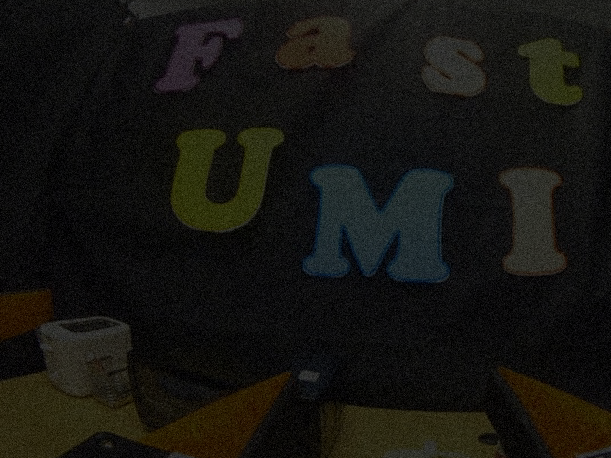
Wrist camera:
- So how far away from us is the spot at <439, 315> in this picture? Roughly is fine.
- 30 inches
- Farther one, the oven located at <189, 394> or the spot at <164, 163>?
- the spot at <164, 163>
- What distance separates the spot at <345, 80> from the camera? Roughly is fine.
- 37 inches
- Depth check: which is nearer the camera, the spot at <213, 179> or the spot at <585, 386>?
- the spot at <585, 386>
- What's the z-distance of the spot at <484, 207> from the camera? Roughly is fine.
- 31 inches
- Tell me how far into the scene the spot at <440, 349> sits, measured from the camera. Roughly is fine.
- 29 inches
